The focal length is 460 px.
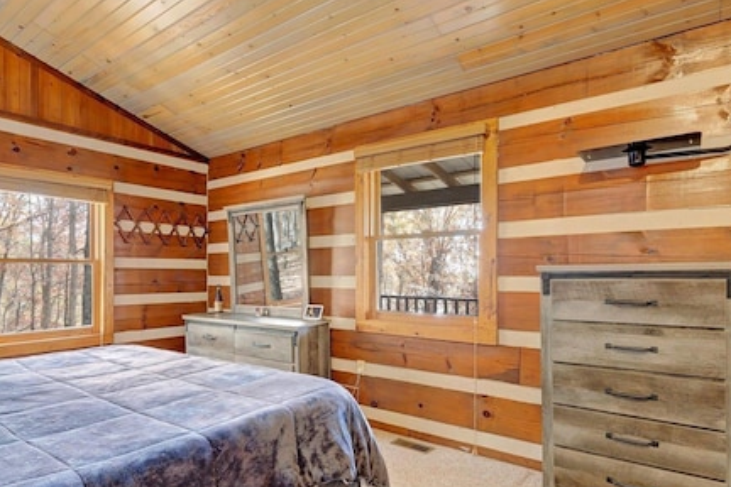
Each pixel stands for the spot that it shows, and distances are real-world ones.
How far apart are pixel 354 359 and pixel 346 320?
0.32m

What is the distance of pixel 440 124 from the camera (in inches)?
131

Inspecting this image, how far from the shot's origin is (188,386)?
1.87 m

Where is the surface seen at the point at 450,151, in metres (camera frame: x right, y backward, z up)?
(0.56, -3.24, 0.61)

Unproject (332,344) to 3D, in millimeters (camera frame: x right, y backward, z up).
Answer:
(-289, -3755, -840)

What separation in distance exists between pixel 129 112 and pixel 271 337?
2409mm

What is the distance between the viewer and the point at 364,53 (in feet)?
9.82

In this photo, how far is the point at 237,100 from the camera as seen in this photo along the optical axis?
3.63 meters

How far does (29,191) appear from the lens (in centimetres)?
330

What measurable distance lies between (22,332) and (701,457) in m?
4.32

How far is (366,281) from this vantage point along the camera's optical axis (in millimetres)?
3589

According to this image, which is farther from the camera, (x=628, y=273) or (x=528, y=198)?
(x=528, y=198)

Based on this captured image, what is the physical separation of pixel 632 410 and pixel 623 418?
0.19 ft

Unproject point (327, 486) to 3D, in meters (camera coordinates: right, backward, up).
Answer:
(-0.16, -1.75, -0.96)

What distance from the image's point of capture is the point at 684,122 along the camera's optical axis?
259cm

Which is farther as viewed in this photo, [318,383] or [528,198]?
[528,198]

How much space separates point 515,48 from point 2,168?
3553 mm

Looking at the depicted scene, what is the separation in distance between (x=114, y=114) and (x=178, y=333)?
6.83 ft

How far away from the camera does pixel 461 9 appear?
258cm

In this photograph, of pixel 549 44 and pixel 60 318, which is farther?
pixel 60 318

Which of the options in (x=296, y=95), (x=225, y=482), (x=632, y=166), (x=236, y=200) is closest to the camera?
(x=225, y=482)

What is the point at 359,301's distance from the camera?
3604mm

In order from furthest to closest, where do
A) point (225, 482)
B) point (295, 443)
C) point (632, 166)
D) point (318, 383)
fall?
point (632, 166) > point (318, 383) > point (295, 443) > point (225, 482)
